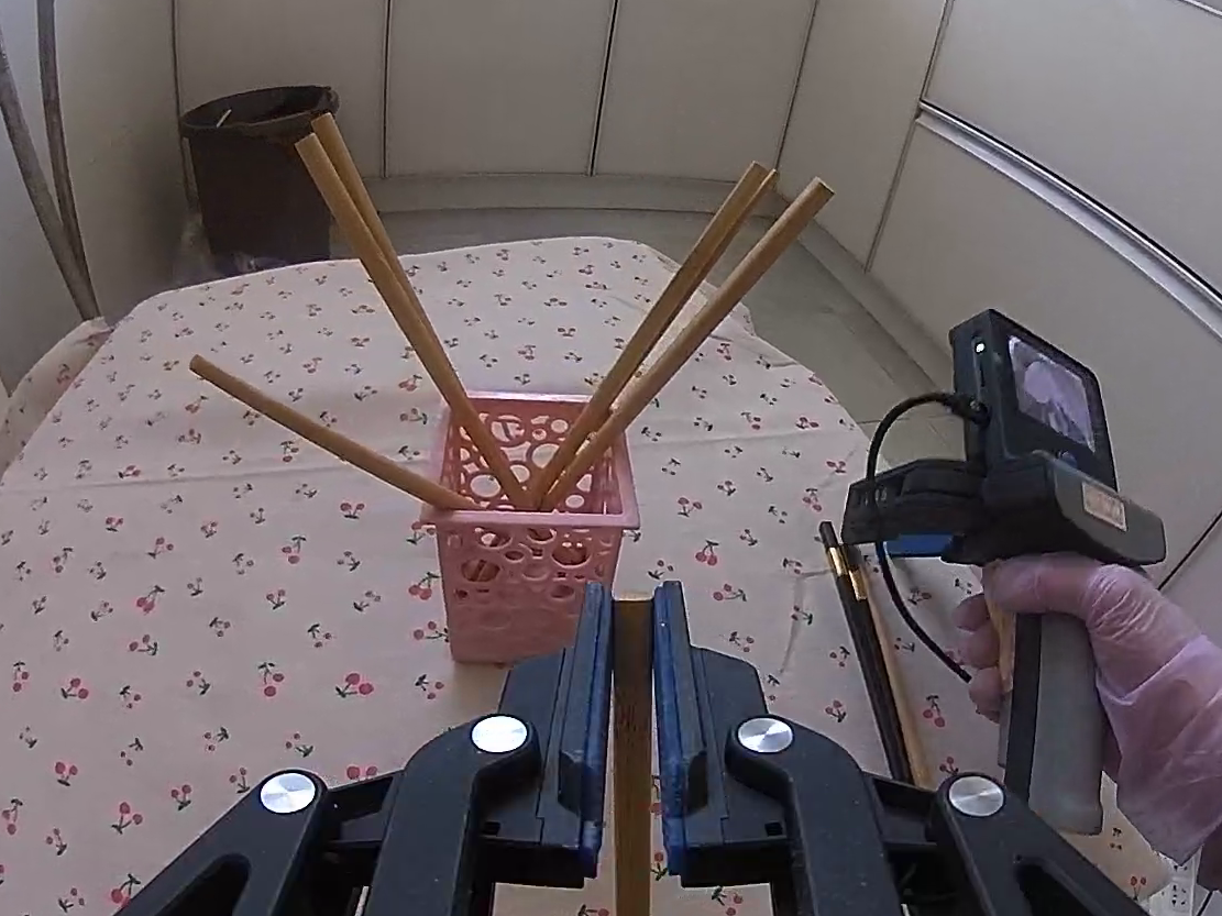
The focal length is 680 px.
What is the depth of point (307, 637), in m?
0.28
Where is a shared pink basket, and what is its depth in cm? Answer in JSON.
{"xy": [517, 571], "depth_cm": 24.7}
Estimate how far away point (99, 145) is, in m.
0.63
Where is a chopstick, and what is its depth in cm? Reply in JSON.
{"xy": [756, 184], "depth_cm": 24.8}
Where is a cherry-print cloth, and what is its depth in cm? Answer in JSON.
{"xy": [194, 605], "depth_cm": 27.8}
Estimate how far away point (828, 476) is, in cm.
42.5
